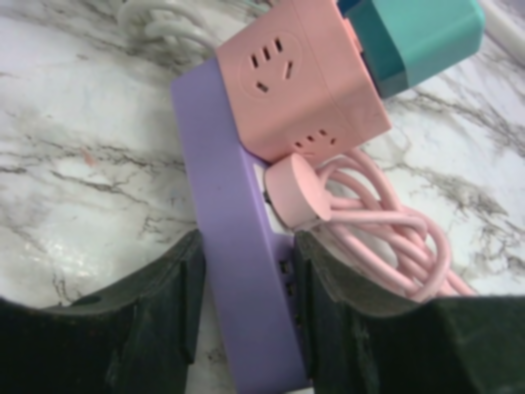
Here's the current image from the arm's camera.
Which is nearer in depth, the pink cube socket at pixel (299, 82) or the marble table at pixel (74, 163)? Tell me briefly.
The pink cube socket, it seems.
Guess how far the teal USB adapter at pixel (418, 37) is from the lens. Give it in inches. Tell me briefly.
Somewhere near 5.1 inches.
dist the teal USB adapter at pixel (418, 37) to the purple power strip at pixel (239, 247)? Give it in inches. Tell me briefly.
Looks like 4.4 inches.
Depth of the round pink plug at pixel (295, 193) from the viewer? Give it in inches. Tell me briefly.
That's 5.4 inches.
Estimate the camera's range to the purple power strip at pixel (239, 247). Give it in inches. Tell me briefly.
The depth is 5.2 inches.
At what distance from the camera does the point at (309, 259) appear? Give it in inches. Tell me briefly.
It's roughly 4.3 inches from the lens.
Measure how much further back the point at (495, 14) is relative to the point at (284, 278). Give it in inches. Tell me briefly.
It's 12.8 inches farther away.
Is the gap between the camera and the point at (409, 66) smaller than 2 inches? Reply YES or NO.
NO
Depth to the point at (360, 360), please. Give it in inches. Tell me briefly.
I'd estimate 2.3 inches.
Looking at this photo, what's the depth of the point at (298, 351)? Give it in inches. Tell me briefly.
4.6 inches, roughly.
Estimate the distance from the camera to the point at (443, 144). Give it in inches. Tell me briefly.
That's 12.2 inches.
